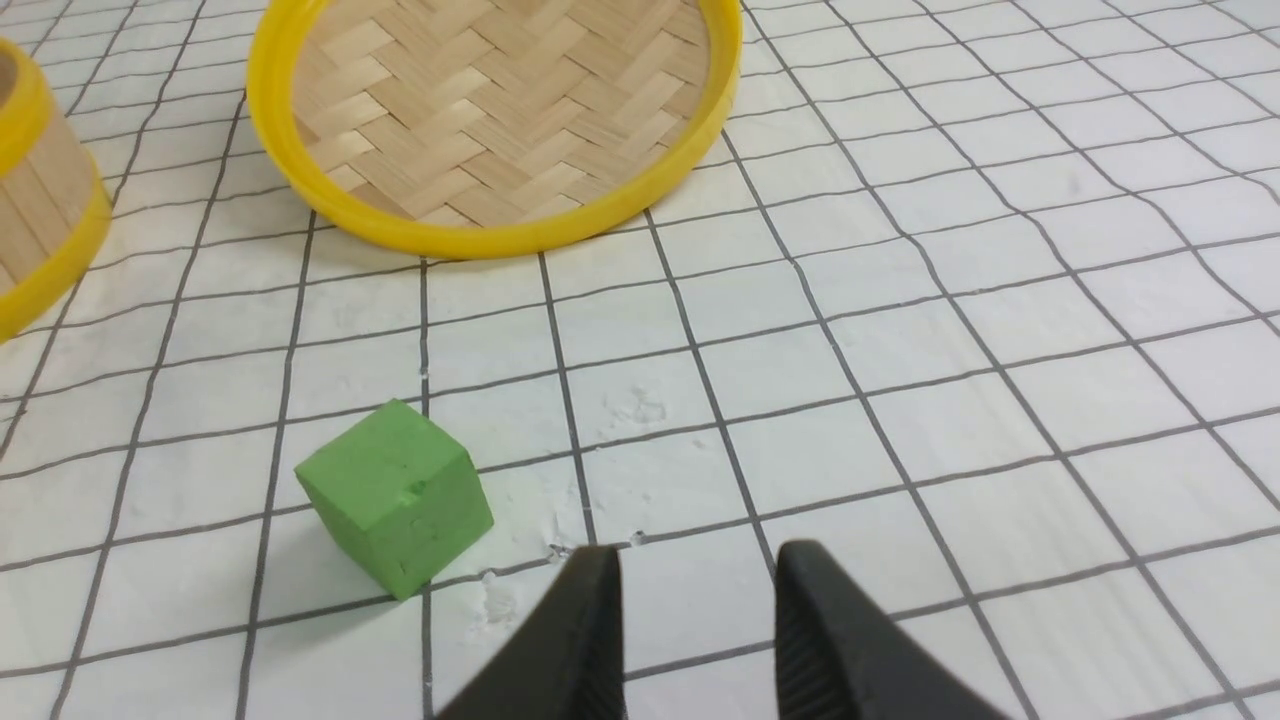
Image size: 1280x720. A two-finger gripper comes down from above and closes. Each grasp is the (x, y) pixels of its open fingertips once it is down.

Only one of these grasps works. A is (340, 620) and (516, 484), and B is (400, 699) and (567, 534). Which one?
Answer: A

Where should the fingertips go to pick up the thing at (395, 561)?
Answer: [[310, 582], [481, 464]]

